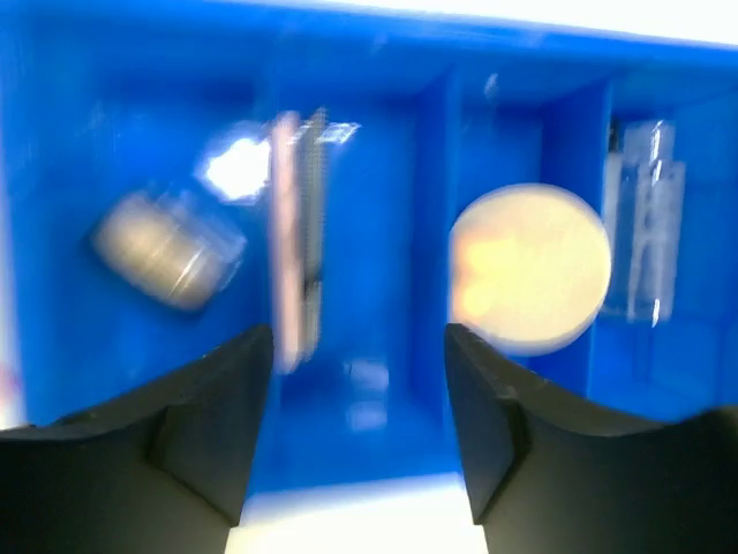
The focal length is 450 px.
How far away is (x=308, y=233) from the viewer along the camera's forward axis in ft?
0.798

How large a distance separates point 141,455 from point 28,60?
0.150 m

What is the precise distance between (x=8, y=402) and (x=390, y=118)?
0.840ft

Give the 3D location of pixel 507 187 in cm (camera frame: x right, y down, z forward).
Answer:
(8.2, -5.8, 27.3)

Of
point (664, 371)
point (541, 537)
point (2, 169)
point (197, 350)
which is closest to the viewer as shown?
point (541, 537)

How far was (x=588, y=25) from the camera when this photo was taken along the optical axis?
274 mm

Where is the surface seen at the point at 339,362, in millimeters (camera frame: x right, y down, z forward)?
(-19, 47, 267)

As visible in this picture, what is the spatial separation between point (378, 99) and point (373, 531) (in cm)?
26.7

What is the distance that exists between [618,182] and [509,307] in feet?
0.331

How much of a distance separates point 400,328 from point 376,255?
4.6 centimetres

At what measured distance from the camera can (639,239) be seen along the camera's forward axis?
26.1cm

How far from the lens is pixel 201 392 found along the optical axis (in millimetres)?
91

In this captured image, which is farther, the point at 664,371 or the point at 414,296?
the point at 664,371

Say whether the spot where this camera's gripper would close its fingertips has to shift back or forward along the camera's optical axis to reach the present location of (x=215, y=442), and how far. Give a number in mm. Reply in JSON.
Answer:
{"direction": "back", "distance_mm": 50}

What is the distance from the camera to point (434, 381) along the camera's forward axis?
0.235m

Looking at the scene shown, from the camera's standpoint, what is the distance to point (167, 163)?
0.762ft

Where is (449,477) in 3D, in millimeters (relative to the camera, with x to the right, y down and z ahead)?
(34, 86, 199)

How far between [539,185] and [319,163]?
5.30 inches

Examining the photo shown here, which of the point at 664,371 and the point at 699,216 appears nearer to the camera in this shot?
the point at 699,216

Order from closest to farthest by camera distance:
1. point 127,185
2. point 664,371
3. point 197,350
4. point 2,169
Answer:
point 2,169, point 127,185, point 197,350, point 664,371

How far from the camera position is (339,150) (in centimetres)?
24.8

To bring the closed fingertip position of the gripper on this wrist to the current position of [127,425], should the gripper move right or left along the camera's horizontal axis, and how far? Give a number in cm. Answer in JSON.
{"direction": "left", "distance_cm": 3.2}

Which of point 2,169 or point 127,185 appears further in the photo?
point 127,185

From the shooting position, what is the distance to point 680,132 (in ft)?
0.858

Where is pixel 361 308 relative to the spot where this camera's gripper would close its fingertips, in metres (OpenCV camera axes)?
(0.000, -0.002, 0.115)

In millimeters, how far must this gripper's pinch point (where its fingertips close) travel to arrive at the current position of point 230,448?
55

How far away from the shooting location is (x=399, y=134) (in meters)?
0.253
